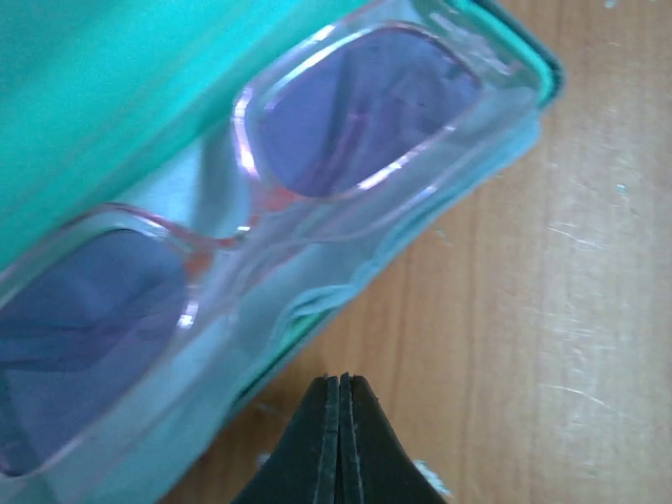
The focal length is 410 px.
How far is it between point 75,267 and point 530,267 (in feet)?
0.386

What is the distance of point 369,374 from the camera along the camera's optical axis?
0.106m

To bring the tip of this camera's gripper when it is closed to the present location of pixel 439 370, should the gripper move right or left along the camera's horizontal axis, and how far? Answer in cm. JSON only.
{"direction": "right", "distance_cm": 2.6}

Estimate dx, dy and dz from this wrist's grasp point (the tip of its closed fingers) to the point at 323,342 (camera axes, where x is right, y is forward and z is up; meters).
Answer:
(-0.004, 0.012, 0.012)

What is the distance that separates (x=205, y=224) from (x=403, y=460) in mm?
69

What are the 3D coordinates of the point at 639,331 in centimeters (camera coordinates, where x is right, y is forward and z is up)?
(8.2, 10.9, -2.1)

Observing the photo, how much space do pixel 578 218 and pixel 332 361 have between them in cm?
7.8

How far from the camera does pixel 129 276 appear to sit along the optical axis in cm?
10.1

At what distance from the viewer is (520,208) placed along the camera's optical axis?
4.43 inches

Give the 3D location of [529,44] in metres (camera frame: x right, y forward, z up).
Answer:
(0.050, 0.102, 0.052)

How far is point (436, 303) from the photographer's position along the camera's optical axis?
0.109 meters

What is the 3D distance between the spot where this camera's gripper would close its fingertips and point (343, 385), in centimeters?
1.1

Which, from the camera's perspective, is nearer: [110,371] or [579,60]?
[110,371]

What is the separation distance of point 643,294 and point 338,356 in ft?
0.276

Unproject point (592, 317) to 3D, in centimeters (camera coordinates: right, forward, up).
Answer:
(7.0, 10.9, -1.7)

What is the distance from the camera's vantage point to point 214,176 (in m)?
0.104

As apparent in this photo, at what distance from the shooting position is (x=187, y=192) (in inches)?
4.09

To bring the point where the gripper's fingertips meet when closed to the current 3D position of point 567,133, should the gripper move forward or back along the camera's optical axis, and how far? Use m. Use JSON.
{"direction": "forward", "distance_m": 0.021}

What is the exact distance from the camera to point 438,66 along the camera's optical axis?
0.357 feet

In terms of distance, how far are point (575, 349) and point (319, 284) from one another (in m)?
0.072

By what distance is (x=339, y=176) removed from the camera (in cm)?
10.2

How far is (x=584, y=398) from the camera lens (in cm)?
10.6

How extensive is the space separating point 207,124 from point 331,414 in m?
0.077
